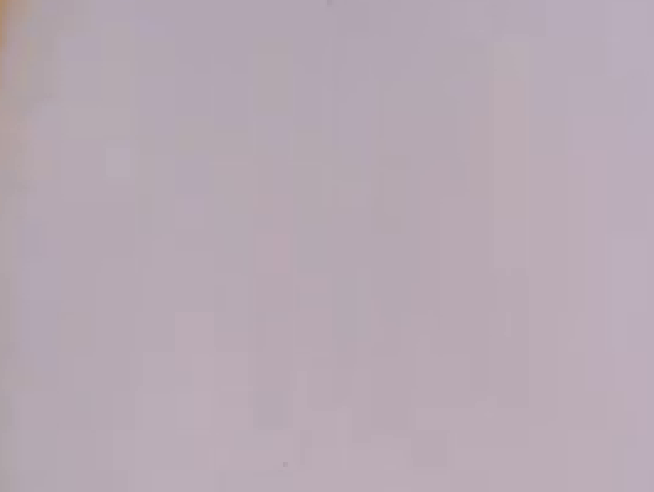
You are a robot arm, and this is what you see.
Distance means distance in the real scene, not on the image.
distance from the spot at pixel <6, 183> to the spot at pixel <586, 321> is roughly 0.19 meters
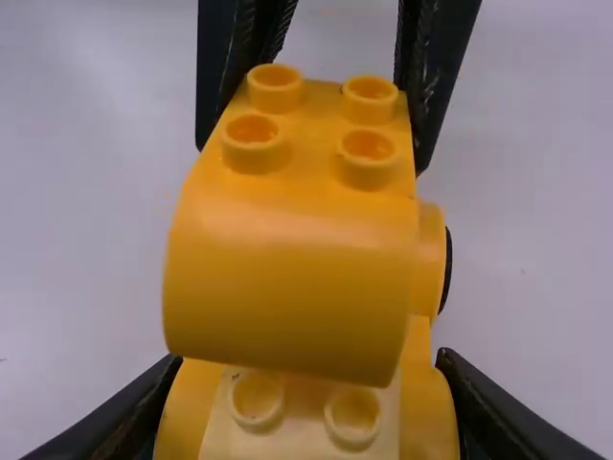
distance from the spot at pixel <599, 430> to the spot at pixel <434, 34> is roughly 0.11 meters
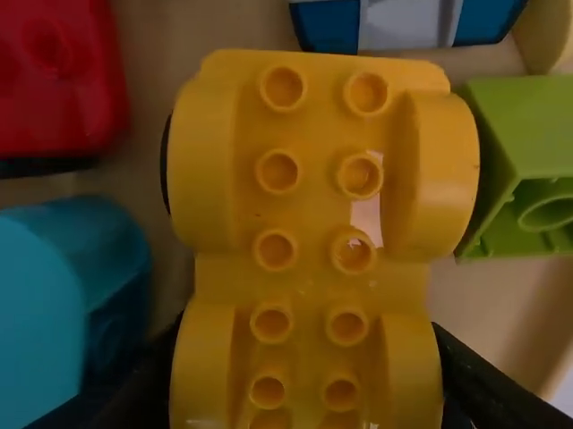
distance from the spot at pixel <530, 264> to the green block at <527, 160> is roughly 0.05 meters
